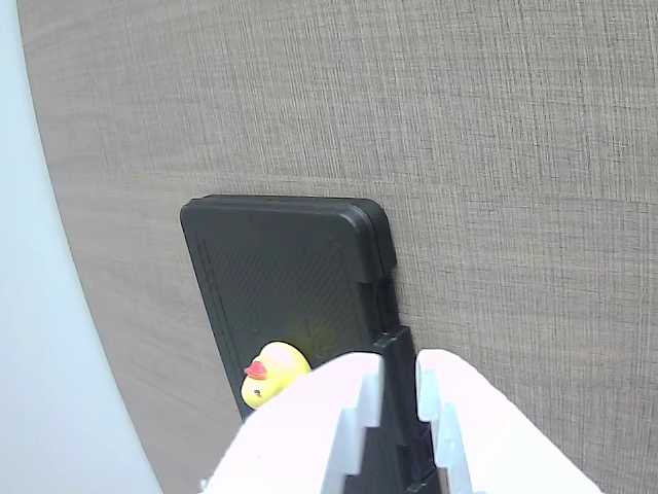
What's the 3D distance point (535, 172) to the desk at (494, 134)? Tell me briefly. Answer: Straight-line distance, point (535, 172) to the desk at (494, 134): 0.020 meters.
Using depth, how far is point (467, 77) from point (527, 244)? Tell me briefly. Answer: The distance of point (467, 77) from point (527, 244) is about 0.064 meters.
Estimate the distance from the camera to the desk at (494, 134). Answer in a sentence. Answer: Seen from the camera, the desk at (494, 134) lies at a depth of 0.193 meters.
